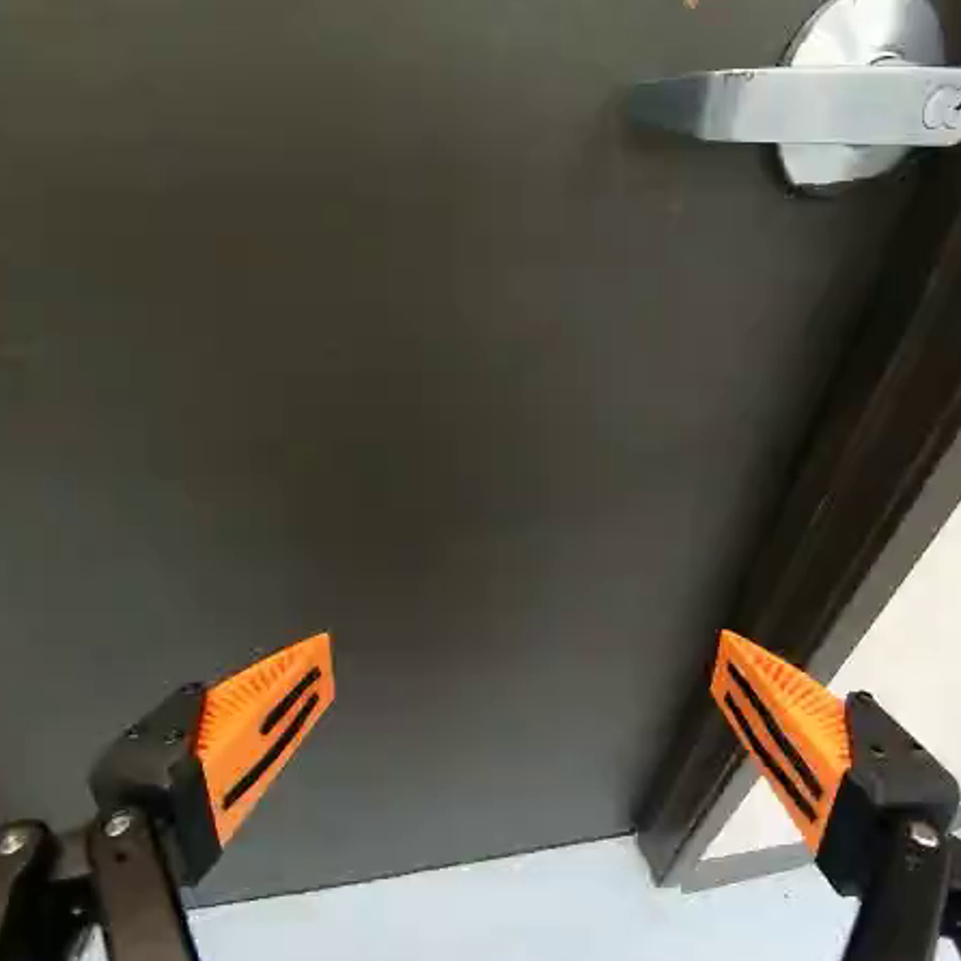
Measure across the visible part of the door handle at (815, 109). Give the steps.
Physical size ≈ 7.2 cm
Endpoints: (788, 48), (847, 182)
Size in pixels = √((847 − 788)² + (182 − 48)²) = 146 px
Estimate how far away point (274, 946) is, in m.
0.75
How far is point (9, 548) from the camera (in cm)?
33.9
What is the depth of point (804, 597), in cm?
41.9
